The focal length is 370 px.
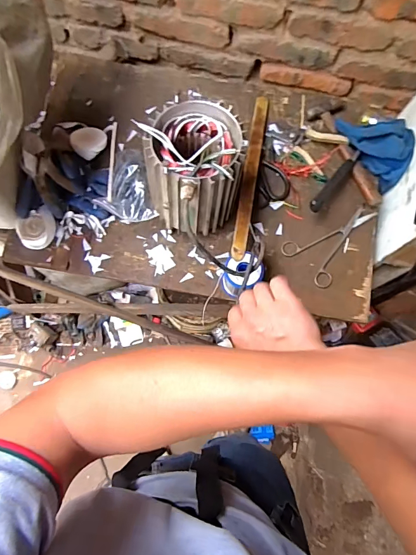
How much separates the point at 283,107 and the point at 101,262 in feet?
1.531

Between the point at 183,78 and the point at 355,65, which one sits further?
the point at 355,65

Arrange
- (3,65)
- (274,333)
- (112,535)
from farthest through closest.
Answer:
(3,65)
(274,333)
(112,535)

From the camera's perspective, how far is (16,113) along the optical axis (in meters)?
0.470

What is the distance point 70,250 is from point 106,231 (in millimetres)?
74

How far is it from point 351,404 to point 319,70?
91.4 centimetres

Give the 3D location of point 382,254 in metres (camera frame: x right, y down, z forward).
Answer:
(0.322, -0.036, 0.725)

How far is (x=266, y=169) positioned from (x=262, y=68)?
13.74 inches

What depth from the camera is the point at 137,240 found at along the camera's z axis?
2.198 feet

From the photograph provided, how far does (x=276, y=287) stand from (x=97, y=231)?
397 mm

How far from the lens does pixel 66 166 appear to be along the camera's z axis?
623mm

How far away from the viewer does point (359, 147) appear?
0.740 metres

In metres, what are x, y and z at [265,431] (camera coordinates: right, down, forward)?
(0.207, 0.563, 1.279)

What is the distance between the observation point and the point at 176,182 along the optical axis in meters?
0.533

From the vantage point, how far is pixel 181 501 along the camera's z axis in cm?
39.4

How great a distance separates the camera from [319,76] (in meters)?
0.944

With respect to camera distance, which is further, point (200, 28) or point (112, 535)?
point (200, 28)

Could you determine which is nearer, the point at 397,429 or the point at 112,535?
the point at 397,429

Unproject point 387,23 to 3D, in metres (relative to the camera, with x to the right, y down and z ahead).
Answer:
(0.345, -0.483, 0.821)

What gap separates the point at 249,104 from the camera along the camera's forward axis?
782mm

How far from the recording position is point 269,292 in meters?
0.405

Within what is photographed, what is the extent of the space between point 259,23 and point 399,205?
483 mm

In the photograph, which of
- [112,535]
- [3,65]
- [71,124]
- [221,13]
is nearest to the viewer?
[112,535]
